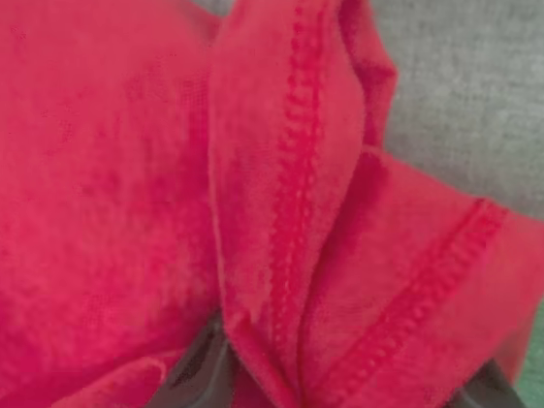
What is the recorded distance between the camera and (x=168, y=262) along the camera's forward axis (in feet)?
0.311

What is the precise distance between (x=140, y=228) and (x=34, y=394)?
0.157 ft

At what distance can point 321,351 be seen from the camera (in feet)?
0.273

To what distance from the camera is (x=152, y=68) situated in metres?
0.088

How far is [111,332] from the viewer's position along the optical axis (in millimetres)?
100

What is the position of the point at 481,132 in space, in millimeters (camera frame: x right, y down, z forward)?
(38, -13, 84)

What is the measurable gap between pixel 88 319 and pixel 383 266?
0.061m

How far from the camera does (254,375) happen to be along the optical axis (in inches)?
3.32

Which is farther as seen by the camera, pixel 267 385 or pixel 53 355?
pixel 53 355

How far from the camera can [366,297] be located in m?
0.081

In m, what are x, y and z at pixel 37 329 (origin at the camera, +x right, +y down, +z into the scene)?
(-0.049, 0.027, 0.105)

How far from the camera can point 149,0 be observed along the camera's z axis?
90 mm

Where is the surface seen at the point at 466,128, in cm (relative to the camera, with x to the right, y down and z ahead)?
(3.5, -1.4, 8.5)

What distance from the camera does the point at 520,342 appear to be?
0.081m

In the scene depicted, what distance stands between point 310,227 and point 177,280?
0.031m

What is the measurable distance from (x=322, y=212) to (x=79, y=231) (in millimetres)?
49

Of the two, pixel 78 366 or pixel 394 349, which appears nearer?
pixel 394 349

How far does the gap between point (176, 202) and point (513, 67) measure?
0.216ft

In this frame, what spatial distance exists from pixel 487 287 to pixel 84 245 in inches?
2.97

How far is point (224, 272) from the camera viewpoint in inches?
3.39
